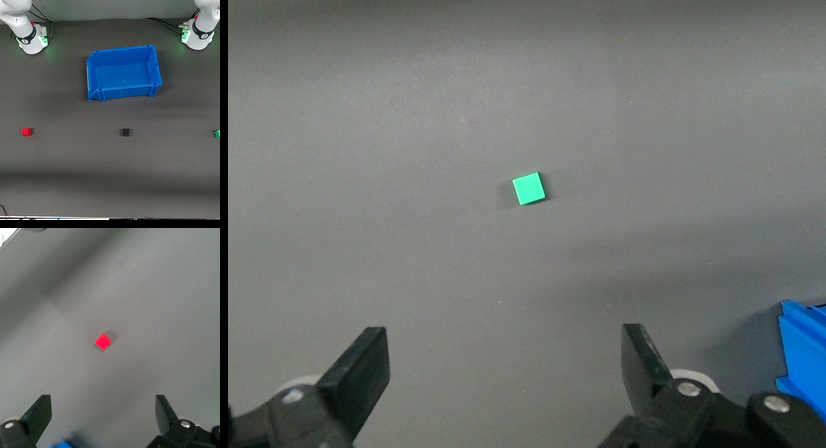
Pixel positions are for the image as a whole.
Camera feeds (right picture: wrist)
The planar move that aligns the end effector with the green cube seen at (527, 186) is 3 mm right and 43 mm up.
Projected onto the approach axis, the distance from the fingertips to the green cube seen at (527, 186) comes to 393 mm.
